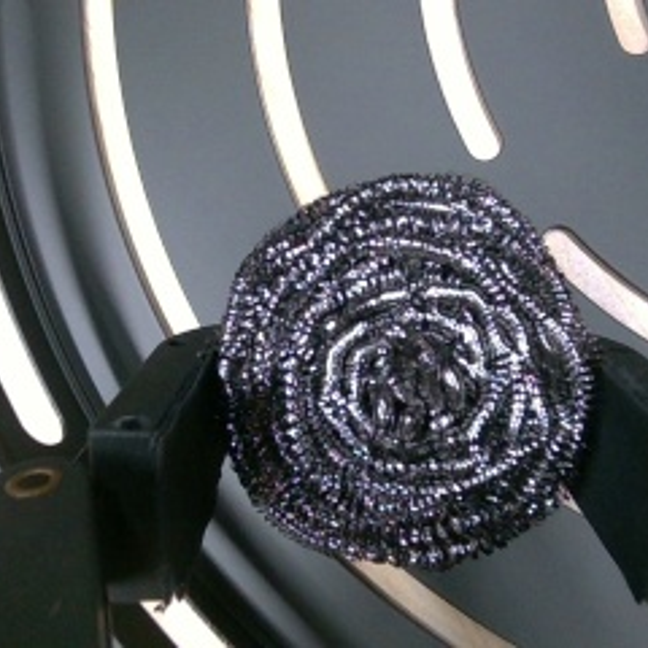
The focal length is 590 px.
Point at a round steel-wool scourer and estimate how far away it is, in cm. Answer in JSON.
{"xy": [406, 344], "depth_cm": 6.9}
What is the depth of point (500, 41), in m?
0.131
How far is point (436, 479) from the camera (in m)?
0.069
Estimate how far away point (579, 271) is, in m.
0.128
